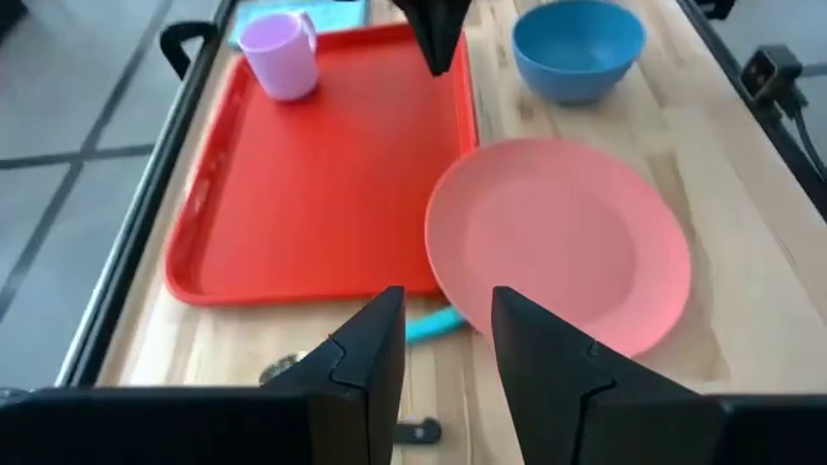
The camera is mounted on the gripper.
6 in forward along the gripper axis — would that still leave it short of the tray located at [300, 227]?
yes
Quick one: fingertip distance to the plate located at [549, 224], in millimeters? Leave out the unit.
355
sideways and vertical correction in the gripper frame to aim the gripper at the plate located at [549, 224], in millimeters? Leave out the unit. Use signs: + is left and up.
(-129, -82)
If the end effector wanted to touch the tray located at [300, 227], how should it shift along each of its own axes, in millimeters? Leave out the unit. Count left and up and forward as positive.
(142, -98, 352)
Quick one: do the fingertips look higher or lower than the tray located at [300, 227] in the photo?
lower
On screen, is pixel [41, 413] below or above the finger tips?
below
